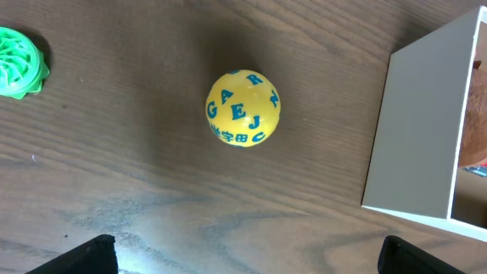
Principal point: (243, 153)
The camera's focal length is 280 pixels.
Question: Estimate the position of the green ridged toy with respect to the gripper's fingertips: three numbers x, y, z in inches, camera axes x right, y down, z forward.
Answer: (-7.0, -3.9, 4.5)

Question: the fingertips are the origin. camera axes are x right, y down, z forward. where is the ball, in inches?
Answer: (0.0, -2.9, 4.6)

